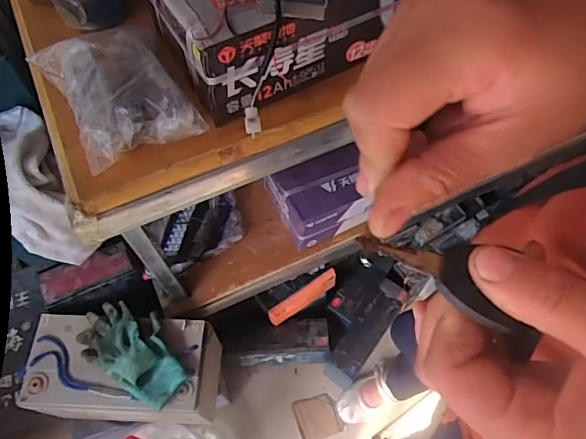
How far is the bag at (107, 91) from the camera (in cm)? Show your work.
Edge pixels: (27, 56), (208, 127)
Physical span ≈ 24.3 cm
Span in pixels = √((208 - 27)² + (127 - 56)²) = 194 px
Focal length ≈ 480 px
Distance from the camera = focal length · physical span / span in pixels = 480 · 24.3 / 194 = 60.1 cm
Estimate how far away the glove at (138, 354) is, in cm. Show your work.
Edge pixels: (87, 313), (179, 388)
Physical span ≈ 21.4 cm
Span in pixels = √((179 - 87)² + (388 - 313)²) = 119 px
Distance from the camera = focal length · physical span / span in pixels = 480 · 21.4 / 119 = 86.3 cm
